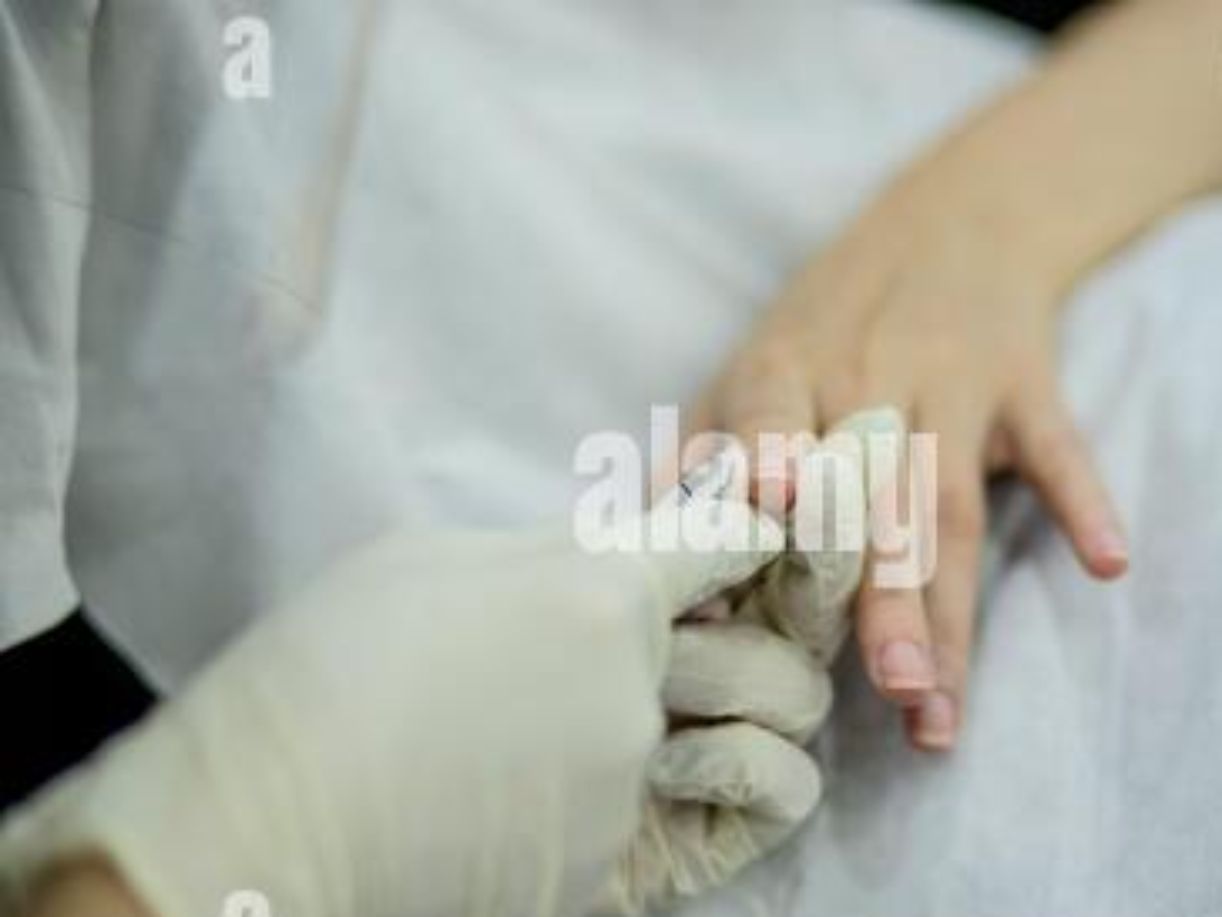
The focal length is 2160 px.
Prompt: So is the white latex glove near (757,693) further from the camera than 80 centimetres, would you say? Write 1 for yes and 0 for no.
Response: 0

Prompt: What's the depth of the point at (1049,136) in this frame? Answer in cm. Reply in plain English.
Response: Approximately 57.7 centimetres.

Prompt: what is distance of the point at (814,391) to the camera
Answer in cm. Reply in plain English.
Response: Depth: 52.3 centimetres.

